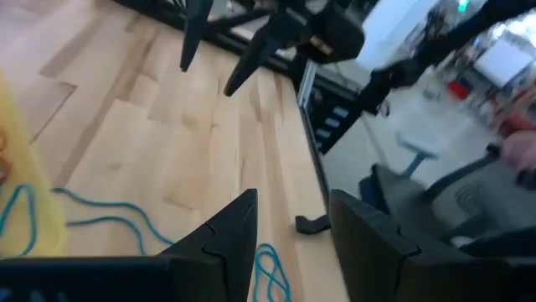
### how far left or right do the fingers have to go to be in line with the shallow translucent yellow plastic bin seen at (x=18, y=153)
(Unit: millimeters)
left: 217 mm

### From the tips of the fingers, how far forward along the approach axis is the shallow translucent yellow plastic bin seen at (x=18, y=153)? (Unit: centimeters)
10.9 cm

